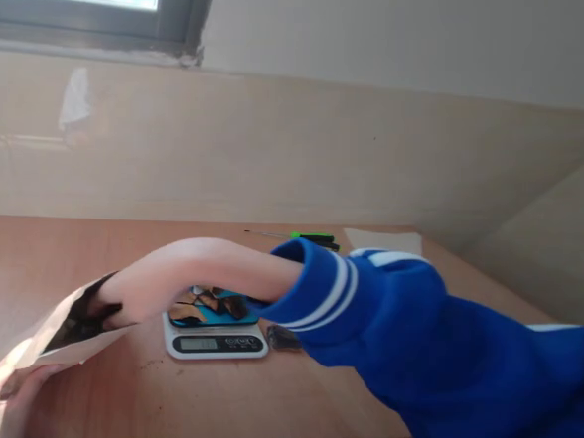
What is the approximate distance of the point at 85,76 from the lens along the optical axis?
1011mm

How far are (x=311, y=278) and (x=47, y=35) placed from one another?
1.781 ft

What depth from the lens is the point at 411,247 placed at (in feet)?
2.815

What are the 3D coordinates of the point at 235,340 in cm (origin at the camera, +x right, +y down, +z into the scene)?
(-6.6, 21.2, 41.3)

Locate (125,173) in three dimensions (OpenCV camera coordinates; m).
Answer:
(-0.323, -0.131, 0.598)

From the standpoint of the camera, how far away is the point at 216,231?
2.224 ft

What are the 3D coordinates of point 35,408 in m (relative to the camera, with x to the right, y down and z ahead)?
(-0.248, 0.265, 0.239)

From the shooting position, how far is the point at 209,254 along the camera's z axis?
0.182 metres

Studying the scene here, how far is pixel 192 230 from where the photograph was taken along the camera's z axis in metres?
0.648

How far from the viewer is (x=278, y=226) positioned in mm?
731

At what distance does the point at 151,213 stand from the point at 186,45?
0.369m

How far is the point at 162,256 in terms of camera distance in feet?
0.611

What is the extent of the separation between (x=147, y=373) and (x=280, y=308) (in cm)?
28.2

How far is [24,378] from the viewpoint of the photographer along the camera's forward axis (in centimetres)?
21.3

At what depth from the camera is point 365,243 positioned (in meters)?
0.841

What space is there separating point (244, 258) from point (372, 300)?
6.9 cm
